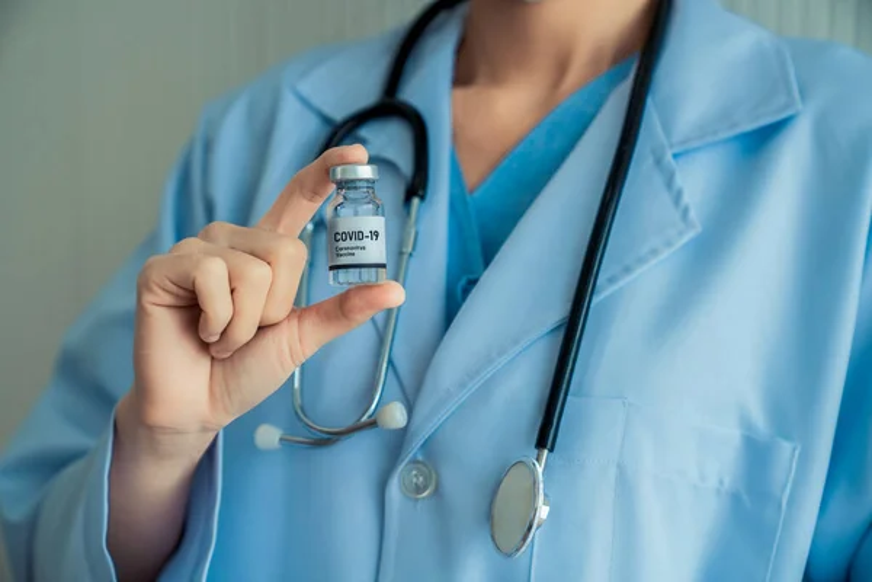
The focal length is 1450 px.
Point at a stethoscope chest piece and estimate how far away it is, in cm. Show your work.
Position in the image: (519, 507)
Opposite edges: (507, 556), (529, 459)
Size in pixels = √((529 - 507)² + (556 - 459)²) = 99 px
Actual size ≈ 3.9 cm
Depth = focal length × actual size / size in pixels = 1450 × 3.9 / 99 = 57.1 cm
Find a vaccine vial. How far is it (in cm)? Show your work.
Position in the image: (356, 227)
Opposite edges: (353, 165), (358, 284)
Size in pixels = √((358 - 353)² + (284 - 165)²) = 119 px
Actual size ≈ 4.4 cm
Depth = focal length × actual size / size in pixels = 1450 × 4.4 / 119 = 53.6 cm
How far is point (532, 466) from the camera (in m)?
0.57
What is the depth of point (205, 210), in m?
0.72
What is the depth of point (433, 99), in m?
0.70
